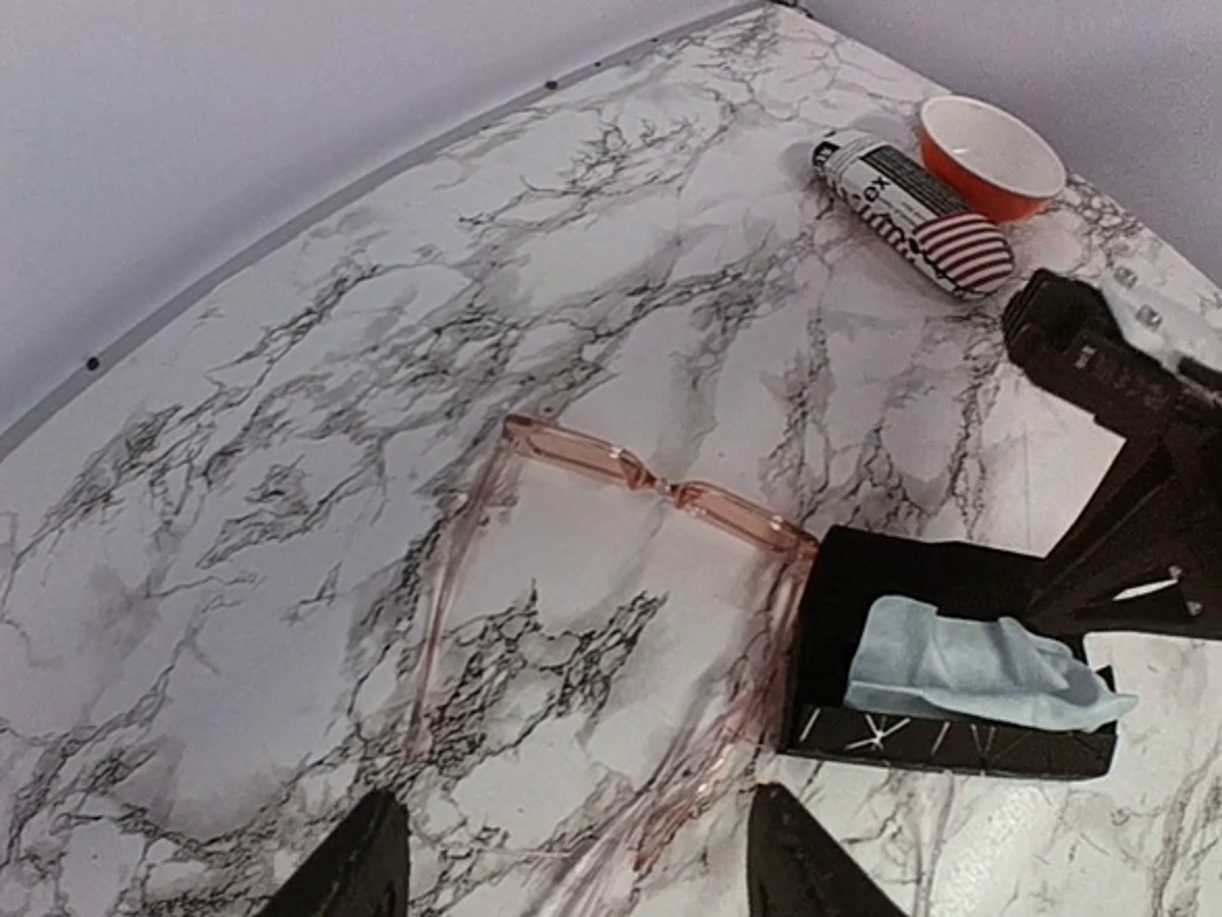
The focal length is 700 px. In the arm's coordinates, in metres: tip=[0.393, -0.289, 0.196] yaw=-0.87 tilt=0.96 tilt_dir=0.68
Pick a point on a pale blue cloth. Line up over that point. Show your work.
Pale blue cloth: at (923, 662)
Spot straight below the gripper: (567, 827)
Error right in the image ≈ 0.154 m
Error up in the image ≈ 0.057 m
Image right, in the arm's axes = (cos(yaw), sin(yaw)) = (cos(-0.87), sin(-0.87)) = (0.645, -0.764)
Image up, in the arm's axes = (-sin(yaw), cos(yaw)) = (0.764, 0.645)
Move = error right · image right + error up · image up = 0.154 · (0.645, -0.764) + 0.057 · (0.764, 0.645) = (0.143, -0.081) m
New position = tip + move = (0.393, -0.289) + (0.143, -0.081) = (0.536, -0.370) m
Distance to move = √(0.143² + (-0.081)²) = 0.164 m
Lined up already (within 0.02 m)? 0.164 ≥ 0.02, so no
